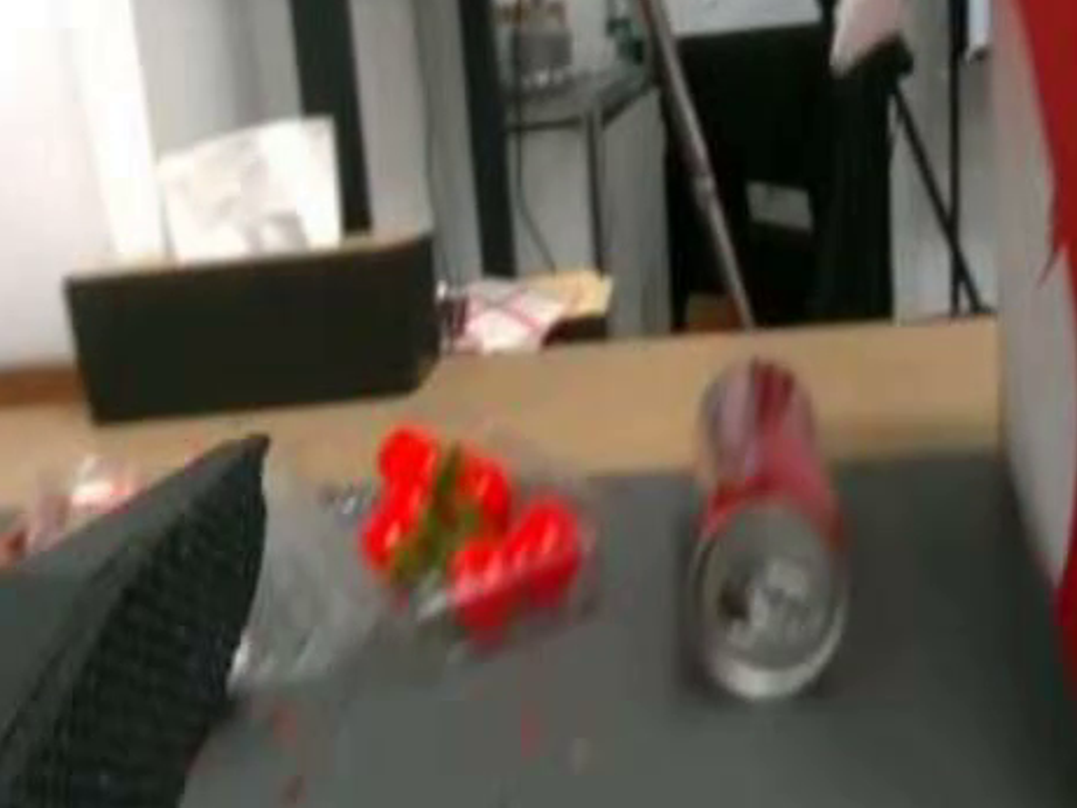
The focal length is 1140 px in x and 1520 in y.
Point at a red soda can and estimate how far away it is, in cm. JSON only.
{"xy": [769, 598], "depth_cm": 38.5}
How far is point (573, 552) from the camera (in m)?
0.443
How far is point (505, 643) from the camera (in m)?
0.438
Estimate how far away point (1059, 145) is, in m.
0.315
